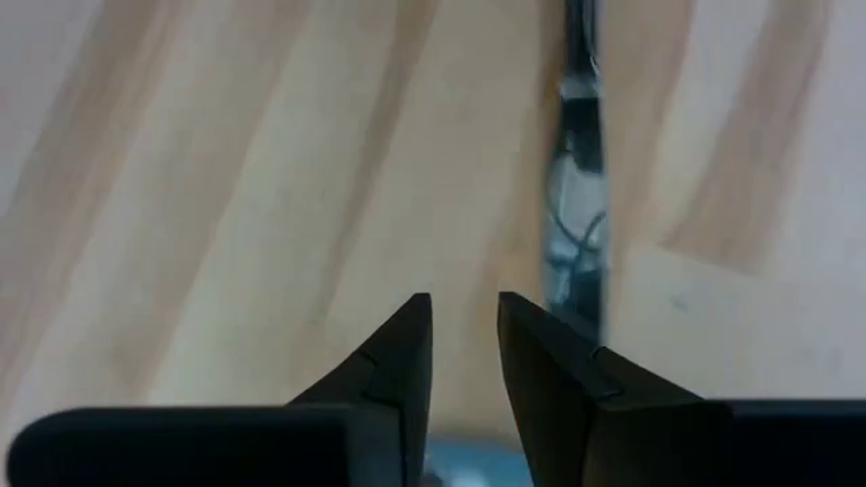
The side-to-side move that centers the gripper on the blurred metal utensil located at [579, 176] is 4 centimeters to the right.
The axial distance from the jaws to the blurred metal utensil located at [579, 176] is 5 centimeters.
Per the wrist feed, pointing the jaws at the blurred metal utensil located at [579, 176] needs a move up.
